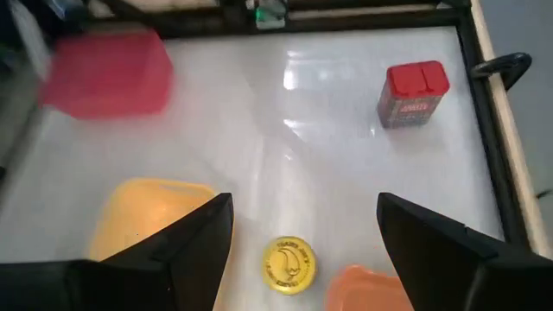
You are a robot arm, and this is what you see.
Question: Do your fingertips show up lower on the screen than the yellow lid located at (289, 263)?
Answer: nope

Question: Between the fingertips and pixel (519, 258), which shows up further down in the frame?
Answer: pixel (519, 258)

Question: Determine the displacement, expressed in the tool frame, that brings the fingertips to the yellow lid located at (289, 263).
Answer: left by 0.003 metres, down by 0.130 metres, forward by 0.114 metres

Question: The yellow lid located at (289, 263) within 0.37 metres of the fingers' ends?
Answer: yep

